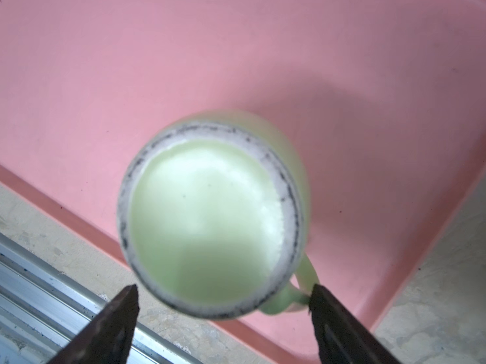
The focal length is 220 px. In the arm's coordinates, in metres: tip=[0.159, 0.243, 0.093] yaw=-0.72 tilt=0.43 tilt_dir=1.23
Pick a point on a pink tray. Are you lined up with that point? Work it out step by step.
Pink tray: pixel (395, 75)
Spot straight below the gripper: (239, 237)
Error right in the image: about 0.104 m
Error up in the image: about 0.107 m
Image right, in the arm's axes = (cos(yaw), sin(yaw)) = (cos(-0.72), sin(-0.72)) = (0.752, -0.659)
Image up, in the arm's axes = (-sin(yaw), cos(yaw)) = (0.659, 0.752)
Move = error right * image right + error up * image up = 0.104 * (0.752, -0.659) + 0.107 * (0.659, 0.752) = (0.149, 0.012) m
Goal = tip + move = (0.159, 0.243) + (0.149, 0.012) = (0.308, 0.255) m
Distance to move = sqrt(0.149^2 + 0.012^2) = 0.149 m
Lined up (within 0.02 m)? 0.149 >= 0.02, so no
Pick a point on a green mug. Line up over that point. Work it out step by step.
Green mug: pixel (213, 208)
Spot straight below the gripper: (239, 237)
Error right in the image: about 0.003 m
Error up in the image: about 0.044 m
Image right, in the arm's axes = (cos(yaw), sin(yaw)) = (cos(-0.72), sin(-0.72)) = (0.752, -0.659)
Image up, in the arm's axes = (-sin(yaw), cos(yaw)) = (0.659, 0.752)
Move = error right * image right + error up * image up = 0.003 * (0.752, -0.659) + 0.044 * (0.659, 0.752) = (0.031, 0.031) m
Goal = tip + move = (0.159, 0.243) + (0.031, 0.031) = (0.190, 0.274) m
Distance to move = sqrt(0.031^2 + 0.031^2) = 0.044 m
Lined up to begin with (within 0.02 m)? 0.044 >= 0.02, so no
